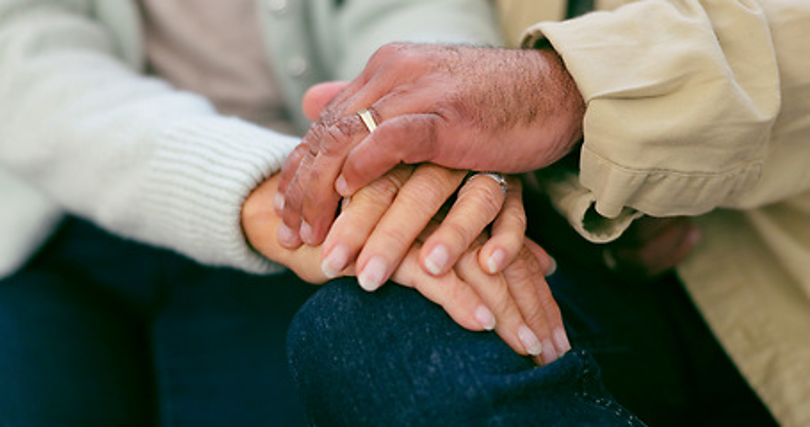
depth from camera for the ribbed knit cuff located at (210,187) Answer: 40 cm
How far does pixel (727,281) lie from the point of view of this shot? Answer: 45 cm
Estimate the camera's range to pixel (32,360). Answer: 43 cm
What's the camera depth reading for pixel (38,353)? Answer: 44 cm
